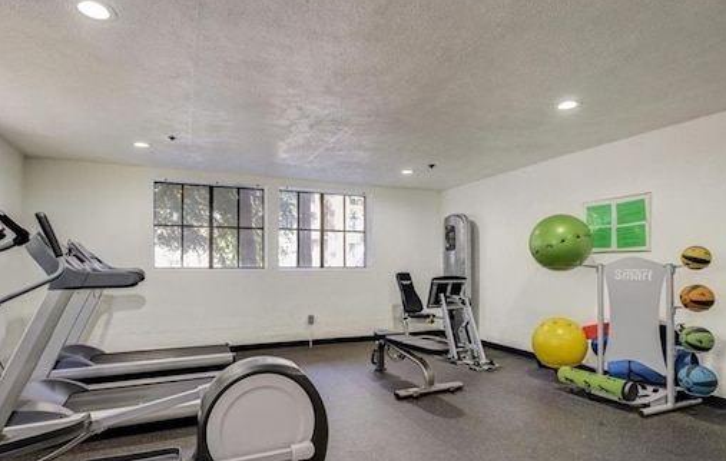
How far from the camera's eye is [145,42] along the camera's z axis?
2.11 metres

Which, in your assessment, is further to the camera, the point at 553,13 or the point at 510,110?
the point at 510,110

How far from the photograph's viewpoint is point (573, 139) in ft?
13.3

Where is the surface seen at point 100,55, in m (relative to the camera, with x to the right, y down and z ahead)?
(-1.49, -0.99, 2.23)

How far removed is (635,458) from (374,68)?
9.36 ft

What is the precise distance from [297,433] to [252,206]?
155 inches

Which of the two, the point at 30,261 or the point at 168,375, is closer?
the point at 168,375

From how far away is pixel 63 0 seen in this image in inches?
69.2

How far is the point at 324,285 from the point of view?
5739mm

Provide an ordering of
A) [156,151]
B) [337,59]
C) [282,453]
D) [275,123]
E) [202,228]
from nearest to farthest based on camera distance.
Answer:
1. [282,453]
2. [337,59]
3. [275,123]
4. [156,151]
5. [202,228]

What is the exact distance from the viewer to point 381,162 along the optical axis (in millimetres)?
4787

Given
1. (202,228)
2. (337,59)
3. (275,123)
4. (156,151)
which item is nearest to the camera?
(337,59)

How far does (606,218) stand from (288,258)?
3.88 meters

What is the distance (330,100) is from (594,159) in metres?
3.00

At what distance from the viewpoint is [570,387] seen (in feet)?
12.5

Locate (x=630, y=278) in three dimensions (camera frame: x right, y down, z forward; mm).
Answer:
(2254, 415, 3484)

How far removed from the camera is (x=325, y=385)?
3.80 m

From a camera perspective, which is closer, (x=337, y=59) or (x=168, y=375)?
(x=337, y=59)

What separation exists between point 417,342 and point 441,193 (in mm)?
3431

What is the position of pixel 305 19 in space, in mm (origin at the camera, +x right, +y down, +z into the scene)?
(-280, -1006, 1953)

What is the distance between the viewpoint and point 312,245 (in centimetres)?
592

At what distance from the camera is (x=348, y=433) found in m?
2.75

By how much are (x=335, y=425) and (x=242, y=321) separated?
107 inches
